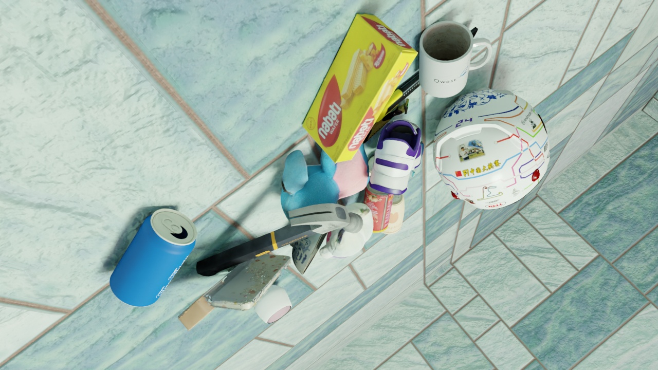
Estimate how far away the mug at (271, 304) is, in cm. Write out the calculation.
Edges: (259, 318), (286, 291)
Physical span ~ 9.6 cm
Span in pixels = sqrt((286 - 259)**2 + (318 - 291)**2) = 38 px
Focal length ~ 470 px
Depth = focal length * physical span / span in pixels = 470 * 9.6 / 38 = 118.7 cm
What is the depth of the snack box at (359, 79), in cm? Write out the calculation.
Edges: (390, 28), (321, 148)
Physical span ~ 20.0 cm
Span in pixels = sqrt((390 - 321)**2 + (148 - 28)**2) = 138 px
Depth = focal length * physical span / span in pixels = 470 * 20.0 / 138 = 68.1 cm
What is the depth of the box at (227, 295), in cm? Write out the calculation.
Edges: (188, 330), (277, 255)
Physical span ~ 21.8 cm
Span in pixels = sqrt((277 - 188)**2 + (330 - 255)**2) = 116 px
Depth = focal length * physical span / span in pixels = 470 * 21.8 / 116 = 88.3 cm
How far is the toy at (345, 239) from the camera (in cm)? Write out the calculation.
Edges: (361, 203), (328, 258)
Physical span ~ 14.6 cm
Span in pixels = sqrt((361 - 328)**2 + (258 - 203)**2) = 64 px
Depth = focal length * physical span / span in pixels = 470 * 14.6 / 64 = 107.2 cm
